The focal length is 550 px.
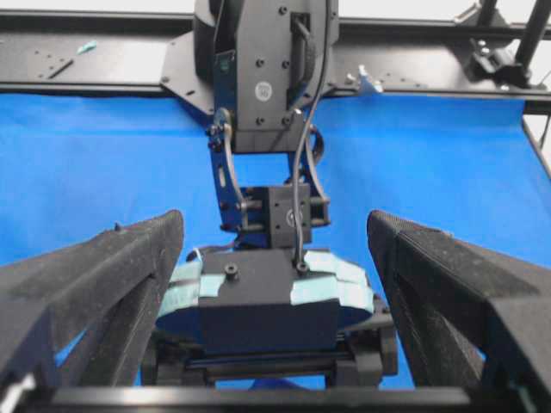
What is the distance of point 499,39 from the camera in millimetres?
751

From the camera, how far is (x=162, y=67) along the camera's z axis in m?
0.63

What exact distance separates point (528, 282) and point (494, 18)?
75.7 centimetres

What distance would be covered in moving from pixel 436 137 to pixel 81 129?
383 mm

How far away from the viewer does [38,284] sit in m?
0.10

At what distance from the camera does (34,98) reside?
598 millimetres

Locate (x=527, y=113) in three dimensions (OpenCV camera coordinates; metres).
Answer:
(0.305, -0.105, 0.637)

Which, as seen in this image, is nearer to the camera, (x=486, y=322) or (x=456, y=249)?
(x=486, y=322)

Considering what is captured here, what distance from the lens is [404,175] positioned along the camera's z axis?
552mm

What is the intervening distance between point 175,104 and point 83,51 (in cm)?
18.6

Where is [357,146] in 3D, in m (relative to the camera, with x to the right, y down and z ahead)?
(0.097, -0.060, 0.581)

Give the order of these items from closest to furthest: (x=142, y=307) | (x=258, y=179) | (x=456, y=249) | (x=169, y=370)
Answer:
(x=456, y=249)
(x=142, y=307)
(x=169, y=370)
(x=258, y=179)

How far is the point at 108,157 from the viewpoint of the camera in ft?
1.82

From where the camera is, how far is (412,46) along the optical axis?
731 mm

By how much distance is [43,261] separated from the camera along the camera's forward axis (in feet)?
0.38

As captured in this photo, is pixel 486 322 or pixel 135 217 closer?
pixel 486 322

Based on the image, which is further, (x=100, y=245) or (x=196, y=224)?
(x=196, y=224)

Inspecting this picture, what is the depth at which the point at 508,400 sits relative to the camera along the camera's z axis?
8.2 cm

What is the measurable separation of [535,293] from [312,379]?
12.79 inches

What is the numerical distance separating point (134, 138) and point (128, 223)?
0.12 metres

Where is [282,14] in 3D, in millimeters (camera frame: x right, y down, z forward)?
(8, -95, 275)

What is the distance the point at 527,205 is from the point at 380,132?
167mm

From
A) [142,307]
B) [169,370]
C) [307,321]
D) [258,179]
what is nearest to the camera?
[142,307]
